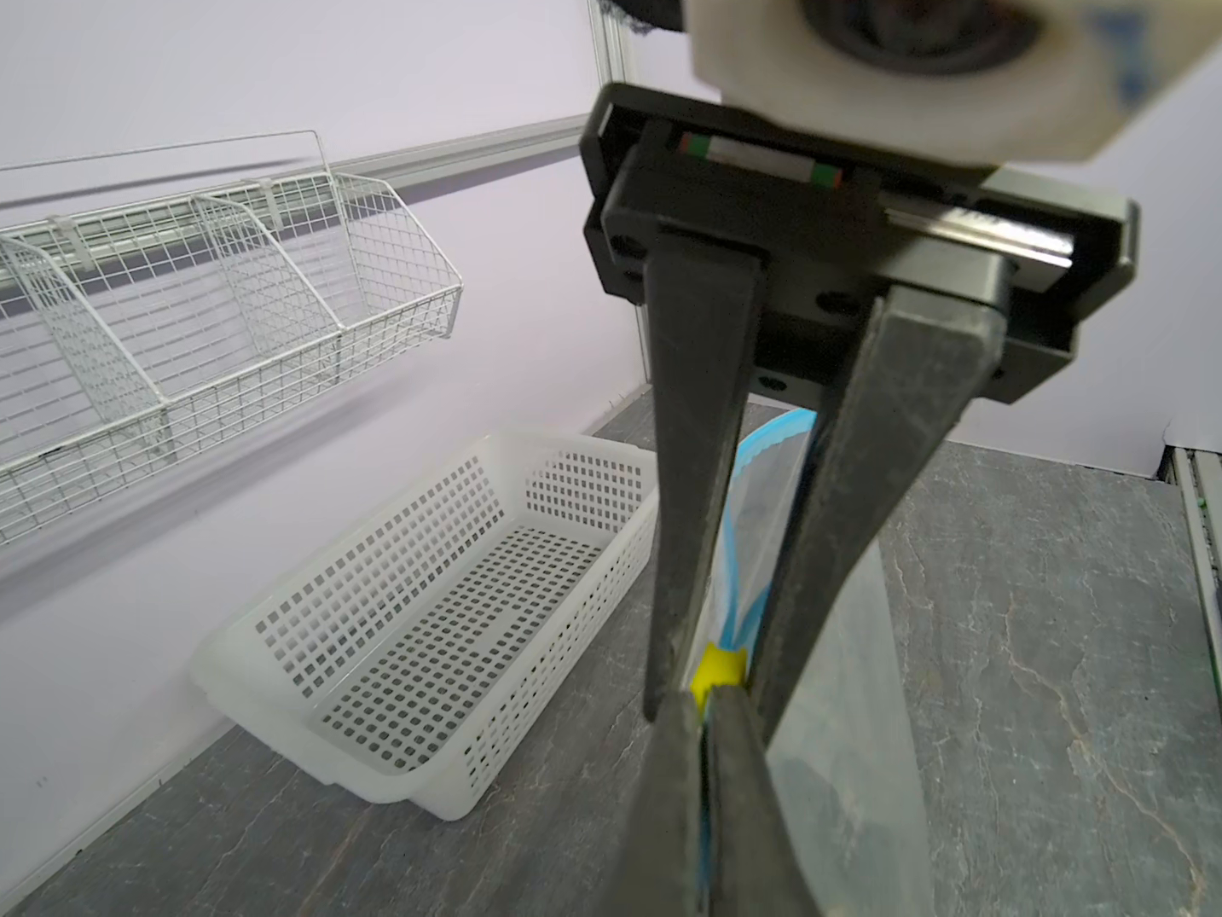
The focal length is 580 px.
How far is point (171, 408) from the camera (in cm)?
33.5
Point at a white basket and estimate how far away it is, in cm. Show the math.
Position in the image: (394, 666)
Opposite edges: (305, 770), (543, 435)
Size in the image = sqrt((543 - 305)^2 + (770 - 435)^2) = 411 px
Physical size ≈ 36.1 cm
Depth = focal length * physical size / size in the image = 580 * 36.1 / 411 = 50.9 cm
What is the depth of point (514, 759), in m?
0.447
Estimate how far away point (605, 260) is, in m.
0.131
